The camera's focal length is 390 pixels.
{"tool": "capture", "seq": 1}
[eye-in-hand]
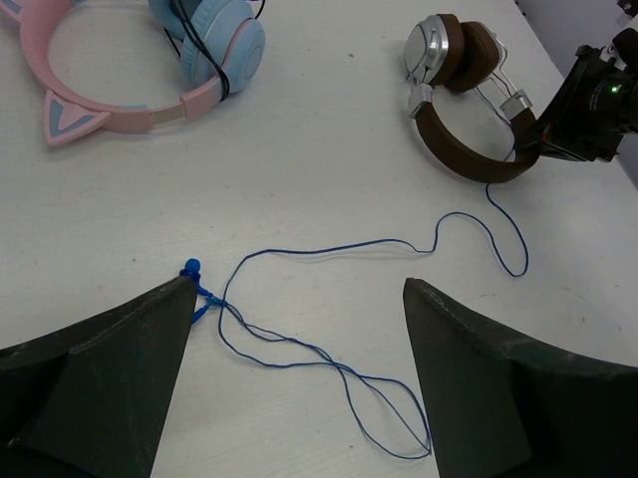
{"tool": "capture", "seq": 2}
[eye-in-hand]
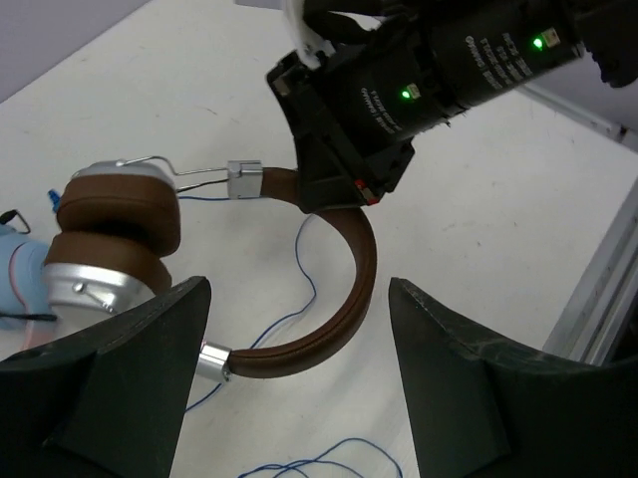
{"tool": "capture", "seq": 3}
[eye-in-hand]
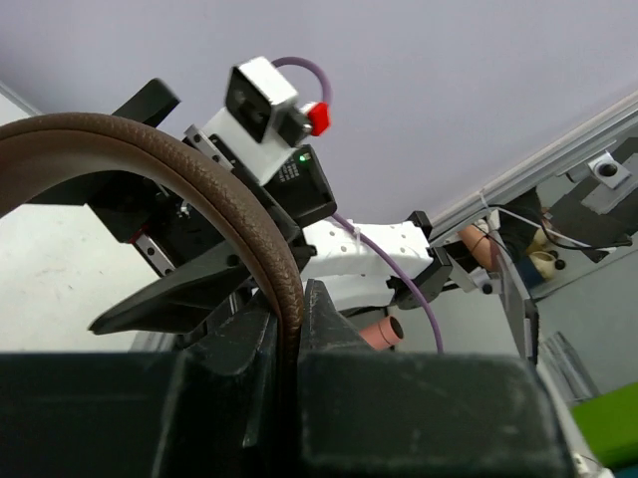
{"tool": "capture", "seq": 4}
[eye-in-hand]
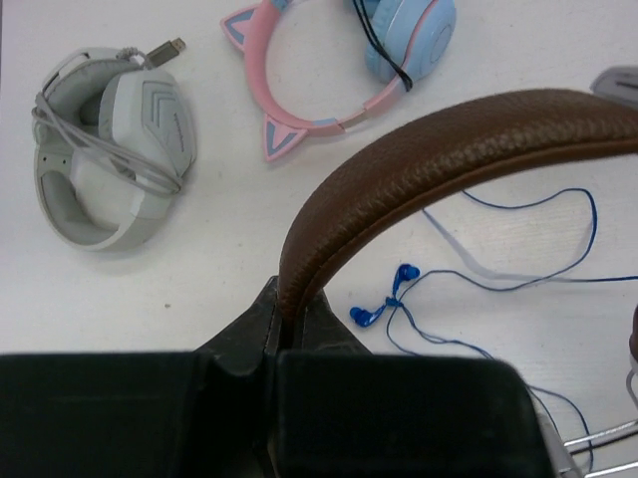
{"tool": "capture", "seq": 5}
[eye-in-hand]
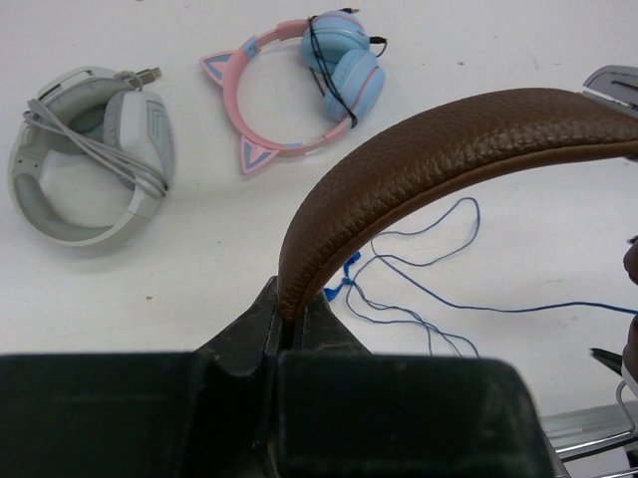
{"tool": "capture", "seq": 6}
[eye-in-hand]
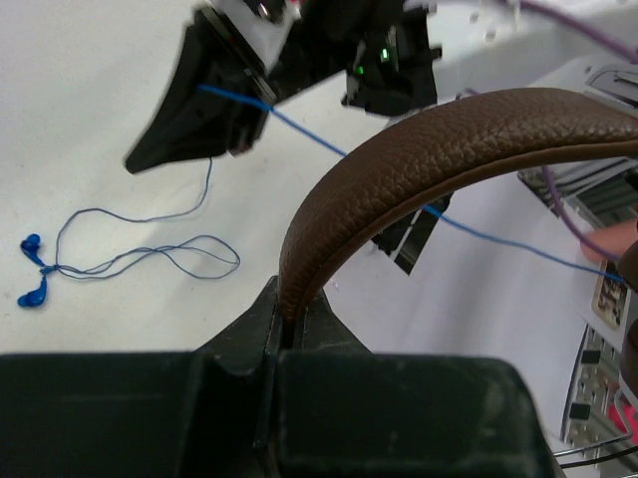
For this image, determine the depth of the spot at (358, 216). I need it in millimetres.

About 87 mm

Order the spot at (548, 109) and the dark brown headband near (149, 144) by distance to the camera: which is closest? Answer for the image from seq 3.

The dark brown headband near (149, 144)

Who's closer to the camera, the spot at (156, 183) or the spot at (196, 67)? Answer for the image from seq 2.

The spot at (156, 183)

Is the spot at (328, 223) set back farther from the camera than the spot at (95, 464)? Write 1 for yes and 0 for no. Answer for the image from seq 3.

1

